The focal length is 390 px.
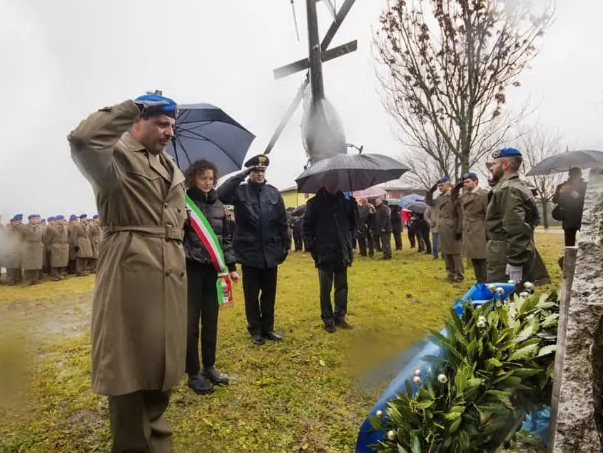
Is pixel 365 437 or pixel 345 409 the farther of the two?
pixel 345 409

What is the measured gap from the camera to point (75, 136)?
166cm

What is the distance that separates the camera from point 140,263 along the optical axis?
200cm

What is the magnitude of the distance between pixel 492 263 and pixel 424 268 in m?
6.19

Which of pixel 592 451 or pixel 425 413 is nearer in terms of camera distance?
pixel 592 451

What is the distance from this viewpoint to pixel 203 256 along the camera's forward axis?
3.51 m

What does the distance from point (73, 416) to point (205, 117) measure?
2.78 m

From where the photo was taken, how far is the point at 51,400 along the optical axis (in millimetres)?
3436

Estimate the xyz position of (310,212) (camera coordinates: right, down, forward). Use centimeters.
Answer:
(12, -19, 535)

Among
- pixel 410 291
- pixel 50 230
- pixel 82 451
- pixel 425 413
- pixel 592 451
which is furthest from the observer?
pixel 50 230

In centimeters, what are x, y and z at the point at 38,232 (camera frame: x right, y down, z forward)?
(-804, 19, 1182)

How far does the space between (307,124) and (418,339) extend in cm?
1294

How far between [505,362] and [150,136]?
93.2 inches

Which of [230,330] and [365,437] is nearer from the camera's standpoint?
[365,437]

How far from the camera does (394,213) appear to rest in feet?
49.5

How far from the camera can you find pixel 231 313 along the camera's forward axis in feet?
20.9

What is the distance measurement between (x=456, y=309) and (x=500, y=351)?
2.08ft

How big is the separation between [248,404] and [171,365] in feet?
4.69

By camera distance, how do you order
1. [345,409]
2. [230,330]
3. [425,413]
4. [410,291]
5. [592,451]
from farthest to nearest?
[410,291]
[230,330]
[345,409]
[425,413]
[592,451]

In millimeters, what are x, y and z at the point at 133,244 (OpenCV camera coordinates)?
(-862, 93, 1998)

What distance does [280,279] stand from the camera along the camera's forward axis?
10.1 metres

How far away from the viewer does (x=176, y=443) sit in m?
2.74

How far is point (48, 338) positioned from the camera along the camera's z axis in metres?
5.47
